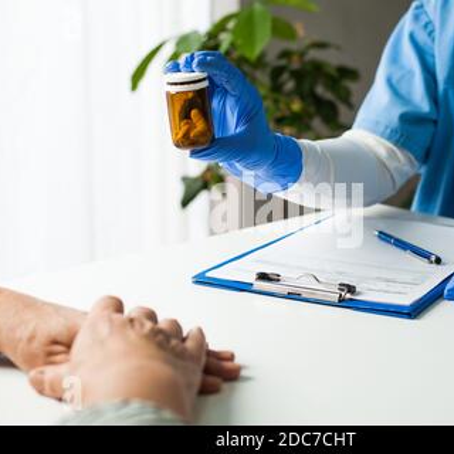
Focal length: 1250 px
**Question:** Which is farther out, the blue clipboard or the blue latex glove located at (243, 126)? Answer in a sentence.
**Answer:** In terms of distance to the camera, between the blue clipboard and the blue latex glove located at (243, 126) the larger belongs to the blue latex glove.

**Question:** What's the depth to the clipboard clip? Roughly is fine. Answer in a sentence.
**Answer:** The camera sees the clipboard clip at a depth of 1.21 meters.

**Question:** Can you estimate how far the blue latex glove located at (243, 126) is from the blue clipboard located at (342, 305)? Roughly is fine. Answer in a sentence.
**Answer:** Taking depth into account, the blue clipboard located at (342, 305) and the blue latex glove located at (243, 126) are 0.27 meters apart.

**Question:** Is the point at (111, 390) more distant from the camera than 0.52 meters?
**Answer:** yes

**Question:** Next: depth of the blue pen located at (409, 247) minus depth of the point at (105, 352). Roughly is fine. Answer in a sentence.
**Answer:** In this image, the blue pen located at (409, 247) is behind the point at (105, 352) by roughly 0.35 meters.

**Question:** distance from the white bottle cap located at (186, 81) to the point at (264, 285)? Roughly is fine. Answer in a sentence.
**Answer:** The real-world distance between the white bottle cap located at (186, 81) and the point at (264, 285) is approximately 0.21 meters.

**Question:** How far away from the viewer does the white bottle cap sit? Roughly is fine. Answer in a sentence.
**Answer:** Along the camera's viewing axis, the white bottle cap is 1.17 meters out.

**Question:** What's the range from the camera to the point at (264, 285)? Roughly is fine. Answer in a sentence.
**Answer:** The camera sees the point at (264, 285) at a depth of 1.22 meters.

